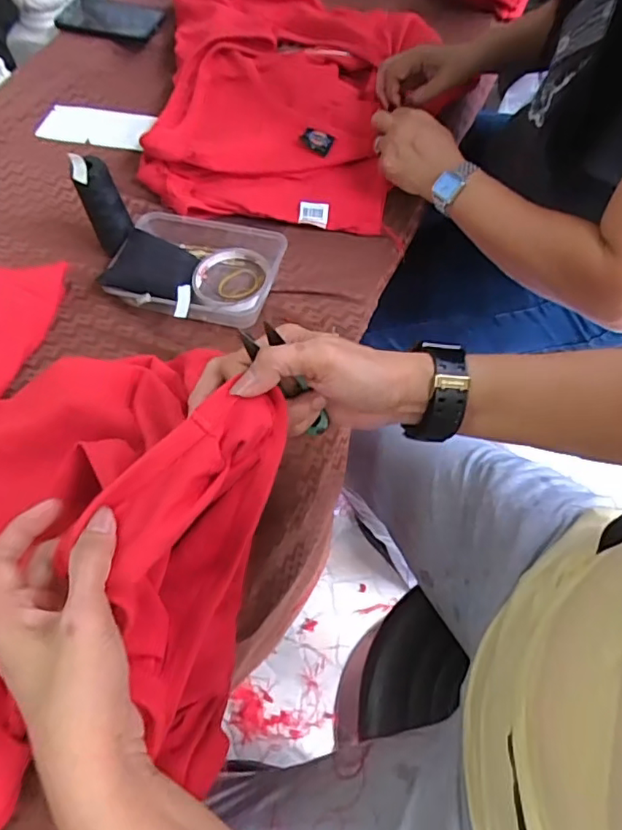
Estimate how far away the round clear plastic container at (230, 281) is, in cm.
60.5
